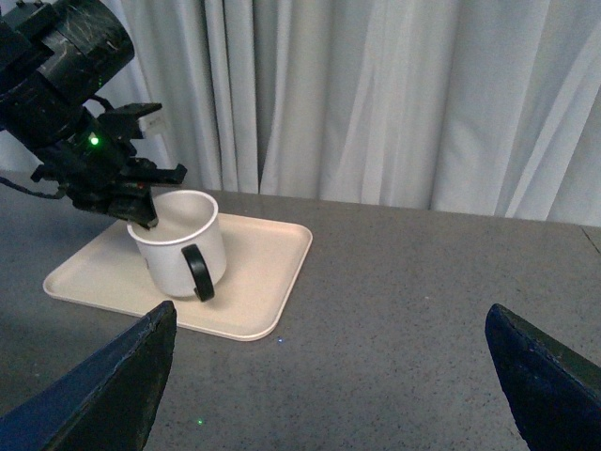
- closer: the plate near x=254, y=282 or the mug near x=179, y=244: mug
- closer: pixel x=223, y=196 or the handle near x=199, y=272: handle near x=199, y=272
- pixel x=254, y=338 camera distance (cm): 40.1
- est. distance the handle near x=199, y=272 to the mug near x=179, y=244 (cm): 3.5
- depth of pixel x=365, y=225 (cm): 60.8
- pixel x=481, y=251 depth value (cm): 54.4
